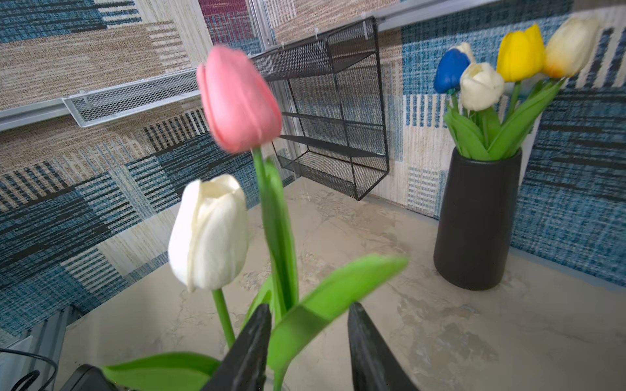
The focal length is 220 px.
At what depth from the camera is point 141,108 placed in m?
0.491

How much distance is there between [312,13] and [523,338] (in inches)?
26.71

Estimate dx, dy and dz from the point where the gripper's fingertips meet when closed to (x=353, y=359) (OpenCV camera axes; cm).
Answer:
(1.8, 0.9, -1.0)

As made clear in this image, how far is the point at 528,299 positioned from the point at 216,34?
0.847 meters

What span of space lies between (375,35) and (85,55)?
23.24 inches

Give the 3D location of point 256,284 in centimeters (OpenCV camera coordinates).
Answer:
(-11.2, 18.1, 46.5)

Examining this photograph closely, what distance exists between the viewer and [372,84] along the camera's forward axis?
48.7 centimetres

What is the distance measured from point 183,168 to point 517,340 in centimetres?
76.4

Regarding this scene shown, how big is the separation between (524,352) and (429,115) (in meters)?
0.372

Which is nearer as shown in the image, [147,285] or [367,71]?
[367,71]

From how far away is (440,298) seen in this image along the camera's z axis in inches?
14.06

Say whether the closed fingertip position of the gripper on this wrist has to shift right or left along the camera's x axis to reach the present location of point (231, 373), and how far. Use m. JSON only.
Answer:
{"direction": "left", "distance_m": 0.020}

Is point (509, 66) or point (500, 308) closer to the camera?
point (509, 66)

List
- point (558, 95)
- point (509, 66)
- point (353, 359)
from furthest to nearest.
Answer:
point (558, 95)
point (509, 66)
point (353, 359)

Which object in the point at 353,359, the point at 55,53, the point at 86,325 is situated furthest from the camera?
the point at 86,325

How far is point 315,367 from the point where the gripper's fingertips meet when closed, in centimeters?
29.3

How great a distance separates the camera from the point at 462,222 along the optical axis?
31.1 centimetres

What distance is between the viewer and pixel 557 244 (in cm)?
37.1

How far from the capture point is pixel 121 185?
0.553m

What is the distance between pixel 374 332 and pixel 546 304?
0.414 meters

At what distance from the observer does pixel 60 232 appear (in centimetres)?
50.5

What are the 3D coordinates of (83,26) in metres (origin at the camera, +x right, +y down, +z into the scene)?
(-0.462, -0.318, 0.449)

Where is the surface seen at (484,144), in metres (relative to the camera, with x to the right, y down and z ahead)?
(0.203, -0.053, 0.254)

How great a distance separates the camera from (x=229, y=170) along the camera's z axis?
0.716m

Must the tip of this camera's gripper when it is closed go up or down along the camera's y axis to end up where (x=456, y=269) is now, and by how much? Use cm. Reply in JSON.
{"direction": "down", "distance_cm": 6.4}

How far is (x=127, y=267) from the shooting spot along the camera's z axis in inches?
23.85
